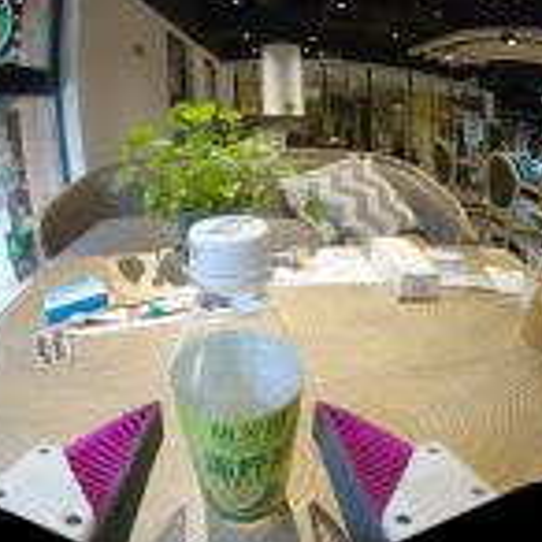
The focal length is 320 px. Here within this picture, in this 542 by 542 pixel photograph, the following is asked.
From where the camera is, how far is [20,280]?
1.16m

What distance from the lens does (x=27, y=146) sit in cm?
117.4

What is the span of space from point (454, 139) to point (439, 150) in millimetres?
4035

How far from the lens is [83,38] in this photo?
50.02 inches

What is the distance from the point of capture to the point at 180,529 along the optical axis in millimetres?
177

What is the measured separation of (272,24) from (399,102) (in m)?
2.88

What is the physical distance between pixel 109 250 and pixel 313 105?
5625 millimetres

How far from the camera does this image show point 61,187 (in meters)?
1.53

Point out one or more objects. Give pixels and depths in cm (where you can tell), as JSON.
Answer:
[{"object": "clear plastic bottle", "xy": [235, 428]}, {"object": "potted green plant", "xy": [206, 161], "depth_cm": 48.4}, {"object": "box", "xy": [454, 269], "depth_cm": 58.3}, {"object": "white bottle cap", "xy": [232, 246], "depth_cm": 10.8}, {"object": "round wooden table", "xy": [9, 373], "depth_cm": 30.3}]

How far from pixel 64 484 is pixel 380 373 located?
1.109ft

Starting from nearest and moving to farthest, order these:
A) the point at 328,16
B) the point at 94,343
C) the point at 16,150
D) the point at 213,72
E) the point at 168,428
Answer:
the point at 168,428 < the point at 94,343 < the point at 16,150 < the point at 328,16 < the point at 213,72

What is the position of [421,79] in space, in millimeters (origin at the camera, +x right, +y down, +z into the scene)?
(3140, -3864, 5155)

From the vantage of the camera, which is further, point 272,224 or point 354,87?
point 354,87

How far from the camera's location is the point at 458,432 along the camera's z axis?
0.833 ft

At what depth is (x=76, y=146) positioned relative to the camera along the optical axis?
148.6cm

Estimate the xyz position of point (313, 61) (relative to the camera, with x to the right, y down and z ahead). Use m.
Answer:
(0.907, -3.989, 5.190)

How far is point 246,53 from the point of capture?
198.18 inches

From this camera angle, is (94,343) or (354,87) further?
(354,87)
